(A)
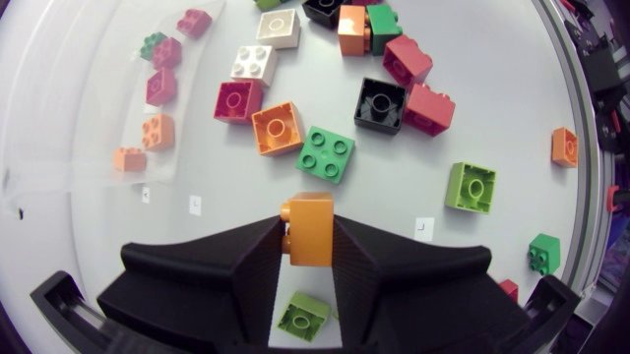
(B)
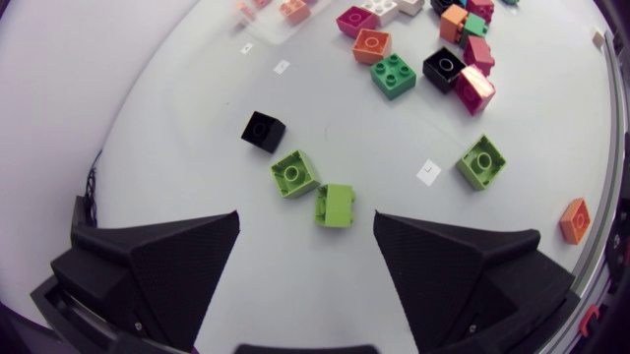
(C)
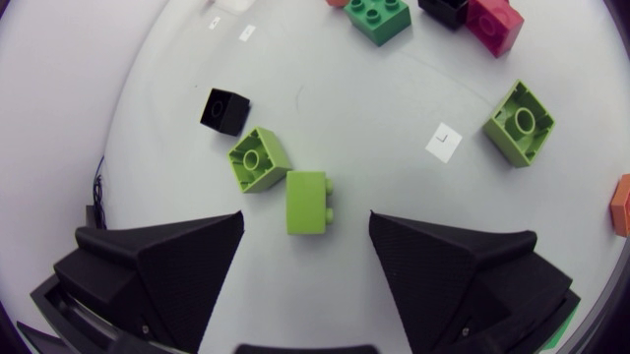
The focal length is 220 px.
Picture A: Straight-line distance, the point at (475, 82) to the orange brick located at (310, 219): 18 cm.
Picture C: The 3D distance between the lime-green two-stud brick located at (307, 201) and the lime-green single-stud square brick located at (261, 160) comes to 5 cm.
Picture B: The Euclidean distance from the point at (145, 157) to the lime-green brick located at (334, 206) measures 37 cm.
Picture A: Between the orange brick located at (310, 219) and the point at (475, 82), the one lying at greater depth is the point at (475, 82).
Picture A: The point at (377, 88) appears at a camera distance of 15 cm.
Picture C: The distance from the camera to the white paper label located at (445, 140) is 11 cm.
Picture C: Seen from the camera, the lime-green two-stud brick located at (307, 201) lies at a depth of 11 cm.
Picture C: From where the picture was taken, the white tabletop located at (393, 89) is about 12 cm away.
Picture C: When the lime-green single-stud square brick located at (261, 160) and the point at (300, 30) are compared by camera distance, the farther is the point at (300, 30).
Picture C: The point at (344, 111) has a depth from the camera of 14 cm.
